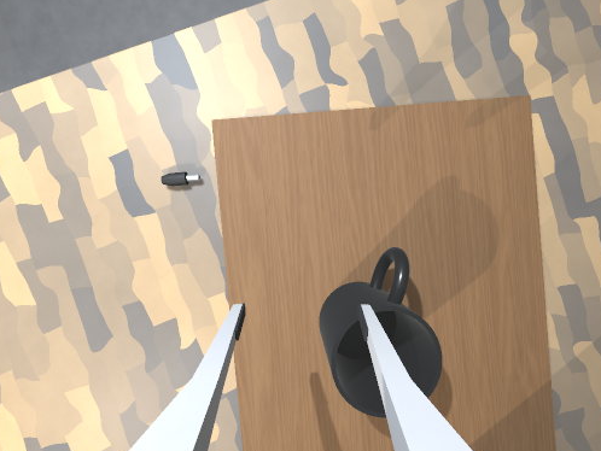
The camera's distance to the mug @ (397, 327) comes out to 27 centimeters.
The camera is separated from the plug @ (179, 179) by 26 centimeters.
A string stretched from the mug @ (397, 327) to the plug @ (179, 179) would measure 23 centimeters.
